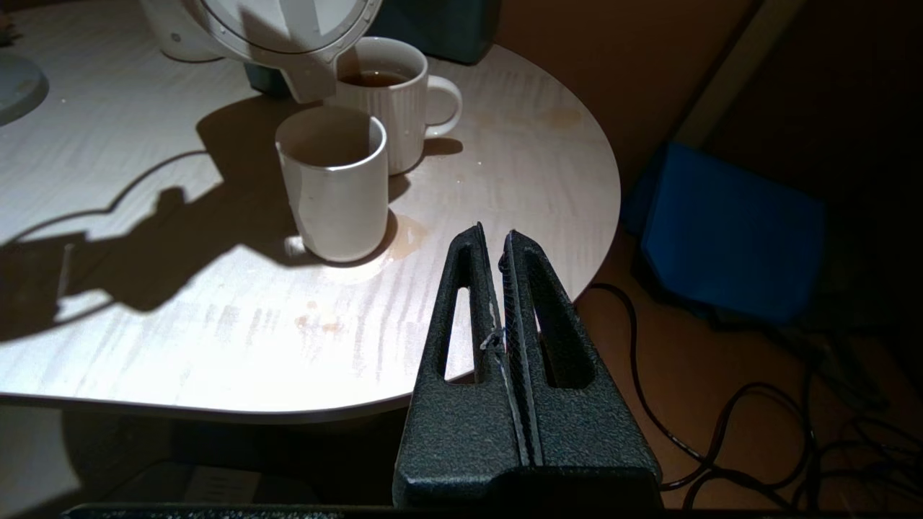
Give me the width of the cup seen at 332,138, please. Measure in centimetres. 6.9cm
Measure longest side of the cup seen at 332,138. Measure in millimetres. I make the cup seen at 332,138 about 115mm.
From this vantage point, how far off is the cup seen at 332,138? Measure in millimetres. I'd say 340mm.
